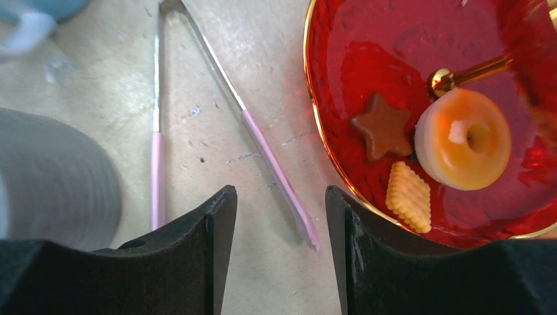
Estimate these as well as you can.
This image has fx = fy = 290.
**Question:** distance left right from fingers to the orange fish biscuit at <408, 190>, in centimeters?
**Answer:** right by 8.3 centimeters

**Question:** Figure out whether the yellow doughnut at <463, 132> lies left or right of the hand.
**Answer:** right

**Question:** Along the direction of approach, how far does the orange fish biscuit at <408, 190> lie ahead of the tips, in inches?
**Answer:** approx. 0.7 inches

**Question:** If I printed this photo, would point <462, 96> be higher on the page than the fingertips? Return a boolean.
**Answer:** true

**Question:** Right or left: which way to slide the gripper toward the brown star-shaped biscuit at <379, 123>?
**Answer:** right

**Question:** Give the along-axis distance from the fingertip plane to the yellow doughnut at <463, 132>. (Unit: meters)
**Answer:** approx. 0.046 meters

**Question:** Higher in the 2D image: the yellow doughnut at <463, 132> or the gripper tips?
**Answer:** the yellow doughnut at <463, 132>

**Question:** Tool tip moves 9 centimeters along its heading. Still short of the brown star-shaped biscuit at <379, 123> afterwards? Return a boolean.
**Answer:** false

